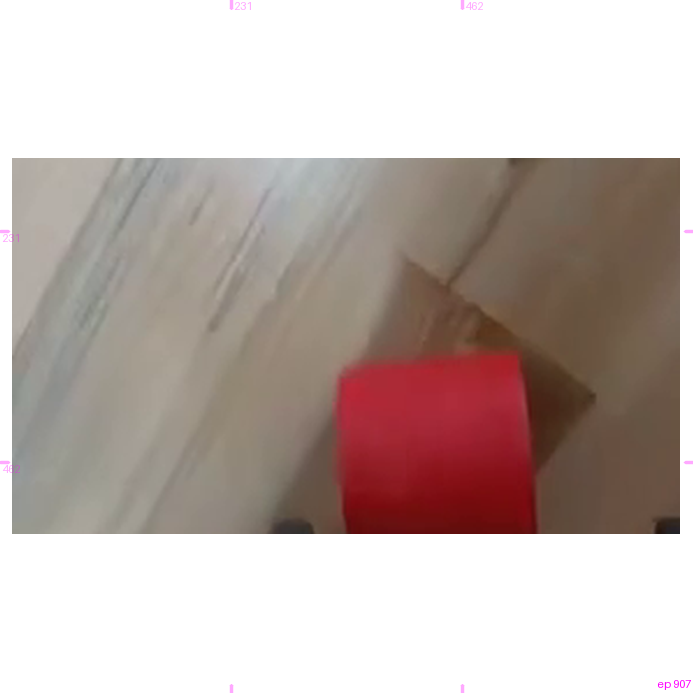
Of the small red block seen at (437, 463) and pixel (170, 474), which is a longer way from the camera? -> Pixel (170, 474).
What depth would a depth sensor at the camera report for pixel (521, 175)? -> 12.2 cm.
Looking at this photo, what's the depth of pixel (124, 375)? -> 13.5 cm.
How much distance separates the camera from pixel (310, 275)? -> 12.9 cm.
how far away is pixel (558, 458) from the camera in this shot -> 13.1 cm.
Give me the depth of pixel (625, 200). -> 12.2 cm.
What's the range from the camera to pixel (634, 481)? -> 13.1 cm.
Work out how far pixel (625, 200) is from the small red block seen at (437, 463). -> 5.3 cm.
